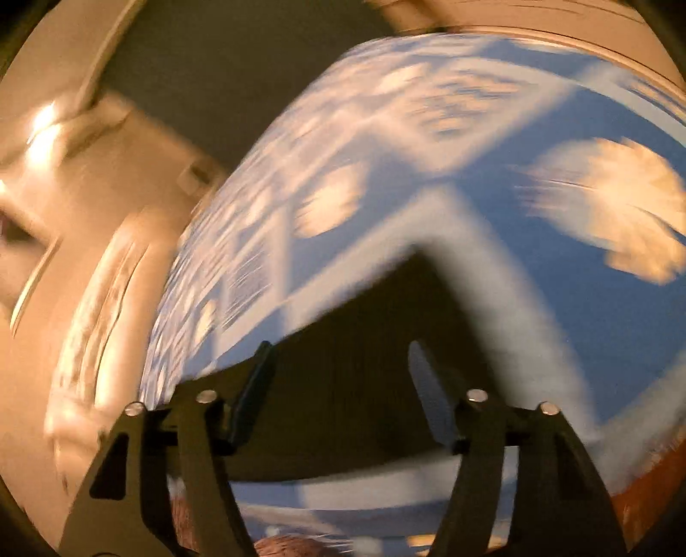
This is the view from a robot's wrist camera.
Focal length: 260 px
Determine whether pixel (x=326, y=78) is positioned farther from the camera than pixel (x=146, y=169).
no
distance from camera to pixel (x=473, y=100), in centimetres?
around 25.1 centimeters
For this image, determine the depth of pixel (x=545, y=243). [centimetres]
around 14.3 centimeters
